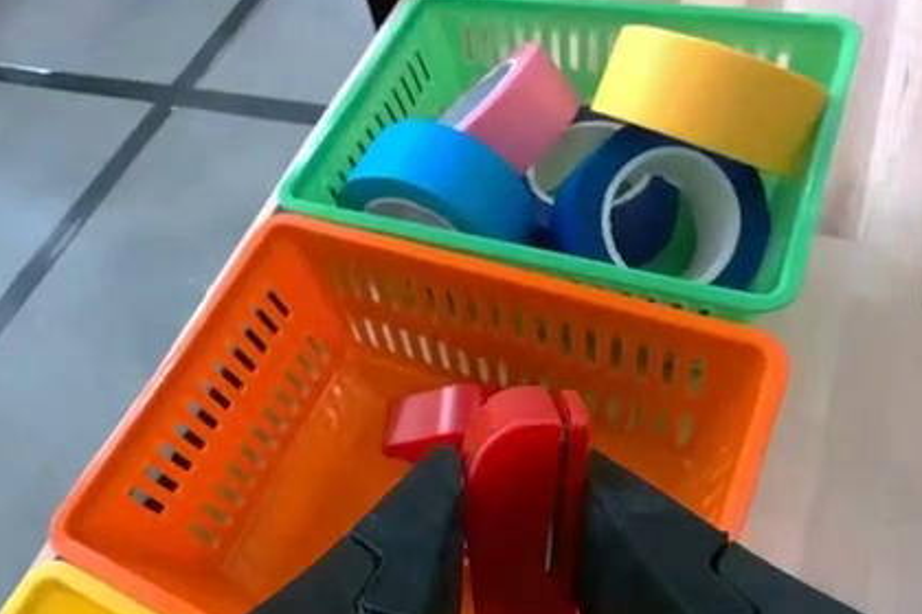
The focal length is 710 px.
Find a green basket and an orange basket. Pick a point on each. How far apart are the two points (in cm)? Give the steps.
Green basket: at (459, 31), depth ~ 26.5 cm
Orange basket: at (352, 319), depth ~ 23.9 cm
Gap in the image plane ~ 11.5 cm
Depth gap = 26.5 - 23.9 = 2.6 cm
Straight-line distance = sqrt(gap in the image plane**2 + depth gap**2) = sqrt(11.5**2 + 2.6**2) = 11.8 cm
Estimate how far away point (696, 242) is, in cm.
23.5
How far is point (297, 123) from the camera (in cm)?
162.6
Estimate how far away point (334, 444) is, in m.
0.234
